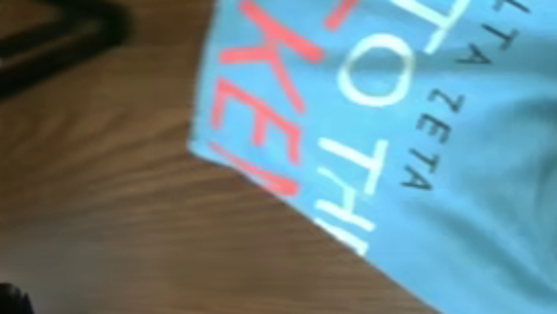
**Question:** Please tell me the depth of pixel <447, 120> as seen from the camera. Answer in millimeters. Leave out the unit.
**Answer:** 292

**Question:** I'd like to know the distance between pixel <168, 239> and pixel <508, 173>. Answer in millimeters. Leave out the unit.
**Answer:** 237

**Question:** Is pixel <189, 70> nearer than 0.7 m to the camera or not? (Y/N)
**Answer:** Y

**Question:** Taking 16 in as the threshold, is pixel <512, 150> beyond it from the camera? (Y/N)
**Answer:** N

